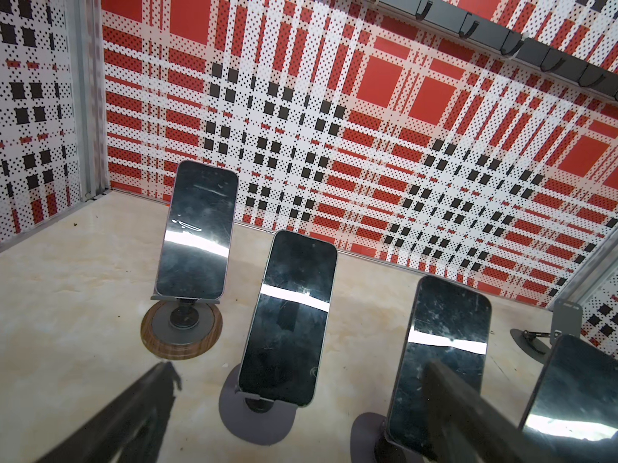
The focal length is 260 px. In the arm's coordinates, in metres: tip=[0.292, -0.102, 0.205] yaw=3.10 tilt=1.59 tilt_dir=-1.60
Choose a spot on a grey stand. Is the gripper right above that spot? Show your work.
Grey stand: pixel (255, 424)
Spot straight below the gripper: below the picture
Gap right in the picture ≈ 0.017 m
Gap up in the picture ≈ 0.095 m
Picture right, in the arm's axes = (cos(yaw), sin(yaw)) = (cos(3.10), sin(3.10)) = (-0.999, 0.042)
Picture up, in the arm's axes = (-sin(yaw), cos(yaw)) = (-0.042, -0.999)
Move = gap right * picture right + gap up * picture up = 0.017 * (-0.999, 0.042) + 0.095 * (-0.042, -0.999) = (-0.021, -0.094) m
Goal = tip + move = (0.292, -0.102) + (-0.021, -0.094) = (0.271, -0.196) m
Length of the move = sqrt((-0.021)^2 + (-0.094)^2) = 0.096 m
Lined up (within 0.02 m)? 0.096 >= 0.02, so no
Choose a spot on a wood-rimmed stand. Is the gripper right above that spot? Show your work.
Wood-rimmed stand: pixel (198, 333)
Spot straight below the gripper: below the picture
Gap right in the picture ≈ -0.067 m
Gap up in the picture ≈ 0.173 m
Picture right, in the arm's axes = (cos(yaw), sin(yaw)) = (cos(3.10), sin(3.10)) = (-0.999, 0.042)
Picture up, in the arm's axes = (-sin(yaw), cos(yaw)) = (-0.042, -0.999)
Move = gap right * picture right + gap up * picture up = -0.067 * (-0.999, 0.042) + 0.173 * (-0.042, -0.999) = (0.060, -0.176) m
Goal = tip + move = (0.292, -0.102) + (0.060, -0.176) = (0.352, -0.278) m
Length of the move = sqrt(0.060^2 + (-0.176)^2) = 0.186 m
Lined up (within 0.02 m)? 0.186 >= 0.02, so no
